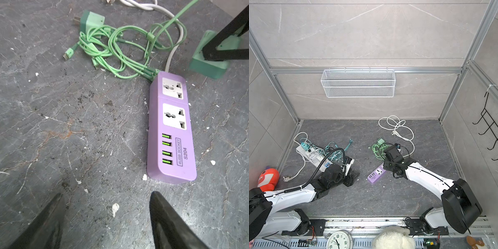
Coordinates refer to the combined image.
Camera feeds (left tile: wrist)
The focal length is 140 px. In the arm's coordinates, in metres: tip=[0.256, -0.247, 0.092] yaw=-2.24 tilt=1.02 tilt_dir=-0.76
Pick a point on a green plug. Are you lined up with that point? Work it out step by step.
Green plug: pixel (211, 68)
Going straight down, the gripper lands at: (95, 208)
Offset right in the picture ~ 0.132 m
Offset up in the picture ~ 0.139 m
Picture right, in the arm's axes = (cos(yaw), sin(yaw)) = (cos(-2.24), sin(-2.24)) = (-0.620, -0.784)
Picture up, in the arm's axes = (-sin(yaw), cos(yaw)) = (0.784, -0.620)
Move = offset right * picture right + offset up * picture up = 0.132 * (-0.620, -0.784) + 0.139 * (0.784, -0.620) = (0.027, -0.190) m
New position = tip + move = (0.256, -0.247) + (0.027, -0.190) = (0.283, -0.437) m
Distance to move = sqrt(0.027**2 + (-0.190)**2) = 0.192 m
Lined up (within 0.02 m)? 0.192 >= 0.02, so no
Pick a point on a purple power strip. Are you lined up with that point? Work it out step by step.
Purple power strip: pixel (172, 128)
Going straight down, the gripper lands at: (95, 208)
Offset right in the picture ~ 0.095 m
Offset up in the picture ~ 0.086 m
Picture right, in the arm's axes = (cos(yaw), sin(yaw)) = (cos(-2.24), sin(-2.24)) = (-0.620, -0.784)
Picture up, in the arm's axes = (-sin(yaw), cos(yaw)) = (0.784, -0.620)
Move = offset right * picture right + offset up * picture up = 0.095 * (-0.620, -0.784) + 0.086 * (0.784, -0.620) = (0.009, -0.128) m
New position = tip + move = (0.256, -0.247) + (0.009, -0.128) = (0.265, -0.375) m
Distance to move = sqrt(0.009**2 + (-0.128)**2) = 0.128 m
Lined up (within 0.02 m)? 0.128 >= 0.02, so no
